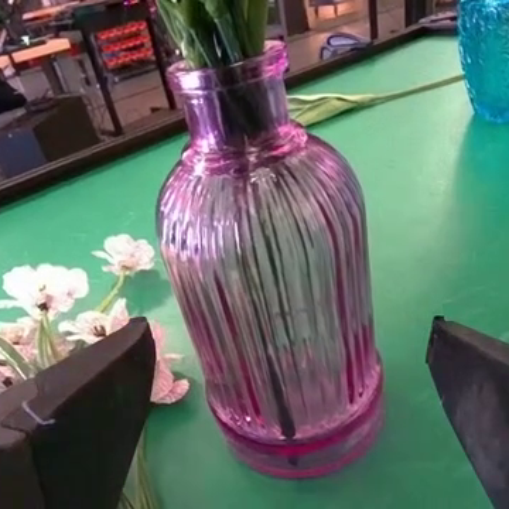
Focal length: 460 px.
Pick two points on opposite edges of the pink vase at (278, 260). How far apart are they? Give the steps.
Physical size ≈ 5.4 cm
Endpoints: (170, 276), (366, 248)
Size in pixels = √((366 - 170)² + (276 - 248)²) = 198 px
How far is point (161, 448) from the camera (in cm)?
17.4
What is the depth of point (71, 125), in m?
2.423
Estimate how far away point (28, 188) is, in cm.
44.6
